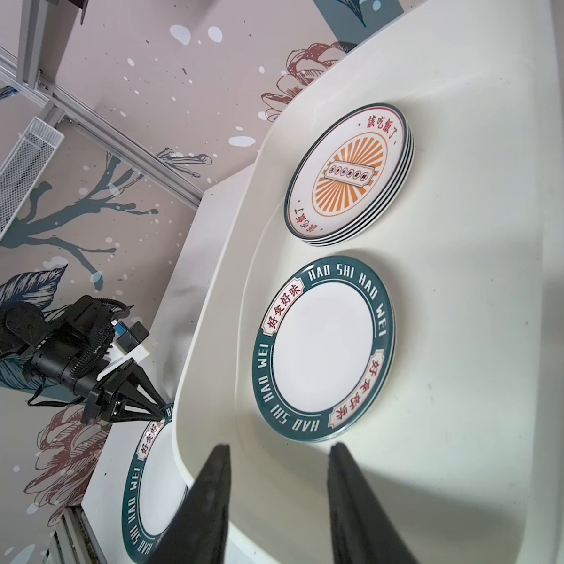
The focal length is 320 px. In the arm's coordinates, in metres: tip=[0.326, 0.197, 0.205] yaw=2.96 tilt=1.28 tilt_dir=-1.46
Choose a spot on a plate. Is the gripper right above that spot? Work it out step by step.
Plate: pixel (322, 353)
Going straight down, the gripper lands at: (484, 509)
Error right in the image ≈ -0.104 m
Error up in the image ≈ 0.136 m
Image right, in the arm's axes = (cos(yaw), sin(yaw)) = (cos(2.96), sin(2.96)) = (-0.984, 0.181)
Image up, in the arm's axes = (-sin(yaw), cos(yaw)) = (-0.181, -0.984)
Move = error right × image right + error up × image up = -0.104 × (-0.984, 0.181) + 0.136 × (-0.181, -0.984) = (0.078, -0.153) m
New position = tip + move = (0.326, 0.197) + (0.078, -0.153) = (0.404, 0.044) m
Distance to move = √(0.078² + (-0.153)²) = 0.172 m
Lined up (within 0.02 m)? 0.172 ≥ 0.02, so no
